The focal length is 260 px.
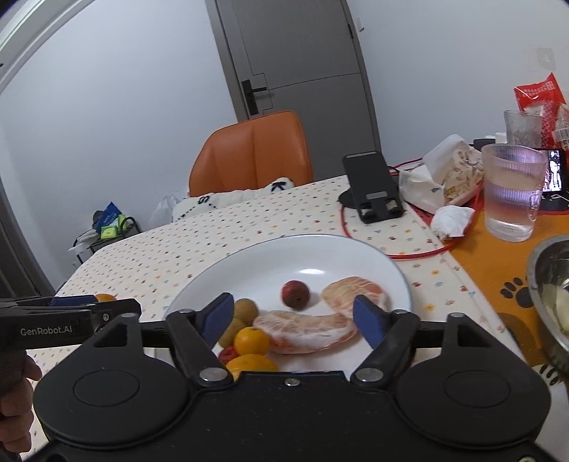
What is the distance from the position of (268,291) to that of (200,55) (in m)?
1.732

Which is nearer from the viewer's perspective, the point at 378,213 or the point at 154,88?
the point at 378,213

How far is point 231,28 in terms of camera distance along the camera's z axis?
128.1 centimetres

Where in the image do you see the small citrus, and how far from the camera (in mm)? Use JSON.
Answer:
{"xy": [251, 341], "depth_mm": 171}

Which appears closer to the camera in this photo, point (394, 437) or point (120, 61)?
point (394, 437)

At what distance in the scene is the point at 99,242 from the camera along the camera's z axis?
167.8cm

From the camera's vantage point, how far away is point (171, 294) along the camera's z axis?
1.032ft

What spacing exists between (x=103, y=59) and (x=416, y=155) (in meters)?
2.188

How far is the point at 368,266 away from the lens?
0.224m

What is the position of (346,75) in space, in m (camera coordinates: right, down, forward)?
(0.346, -1.035, 1.480)

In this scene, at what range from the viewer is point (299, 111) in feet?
5.195

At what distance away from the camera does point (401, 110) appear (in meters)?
1.212

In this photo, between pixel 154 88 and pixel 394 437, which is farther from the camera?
pixel 154 88

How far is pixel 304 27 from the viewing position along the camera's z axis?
131.2cm

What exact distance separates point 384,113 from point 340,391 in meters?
1.687

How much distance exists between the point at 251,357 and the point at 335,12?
75.35 inches

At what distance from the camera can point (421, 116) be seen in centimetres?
104.1

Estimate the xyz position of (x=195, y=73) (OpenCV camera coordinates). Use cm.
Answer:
(-62.8, -104.8, 140.7)
